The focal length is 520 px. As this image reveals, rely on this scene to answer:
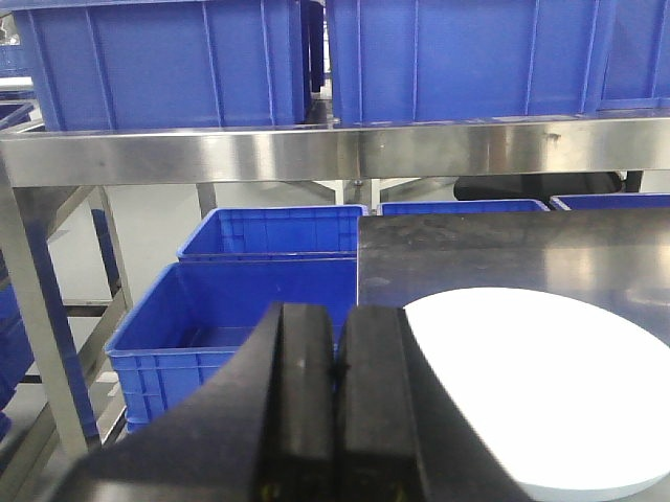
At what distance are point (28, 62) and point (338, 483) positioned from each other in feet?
2.267

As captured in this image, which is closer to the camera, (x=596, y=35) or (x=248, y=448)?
(x=248, y=448)

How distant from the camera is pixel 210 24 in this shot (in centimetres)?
60.4

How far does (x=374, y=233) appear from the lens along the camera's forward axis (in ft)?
1.922

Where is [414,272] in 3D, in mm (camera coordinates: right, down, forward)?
(89, 42, 494)

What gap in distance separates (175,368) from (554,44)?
2.440 feet

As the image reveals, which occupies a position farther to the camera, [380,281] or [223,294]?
[223,294]

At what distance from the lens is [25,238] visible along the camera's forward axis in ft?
2.252

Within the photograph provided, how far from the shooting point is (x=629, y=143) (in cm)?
58.9

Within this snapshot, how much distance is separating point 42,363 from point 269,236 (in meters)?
0.959

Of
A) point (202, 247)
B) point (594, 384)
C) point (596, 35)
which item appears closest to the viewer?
point (594, 384)

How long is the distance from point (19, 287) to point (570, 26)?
30.38 inches

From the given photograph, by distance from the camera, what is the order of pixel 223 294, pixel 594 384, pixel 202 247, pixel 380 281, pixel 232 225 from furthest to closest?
pixel 232 225 > pixel 202 247 > pixel 223 294 > pixel 380 281 > pixel 594 384

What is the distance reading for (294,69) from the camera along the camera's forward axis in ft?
2.060

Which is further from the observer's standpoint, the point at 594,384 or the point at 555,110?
the point at 555,110

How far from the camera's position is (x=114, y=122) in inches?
25.87

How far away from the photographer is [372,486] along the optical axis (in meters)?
0.073

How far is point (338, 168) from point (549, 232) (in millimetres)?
245

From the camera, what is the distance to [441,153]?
60.6 cm

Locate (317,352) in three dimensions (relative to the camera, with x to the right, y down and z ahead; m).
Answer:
(-0.001, 0.024, 0.100)

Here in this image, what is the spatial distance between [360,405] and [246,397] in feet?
0.058

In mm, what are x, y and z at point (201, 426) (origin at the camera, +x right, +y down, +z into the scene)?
(-16, 27, 70)

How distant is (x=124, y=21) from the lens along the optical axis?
611 millimetres
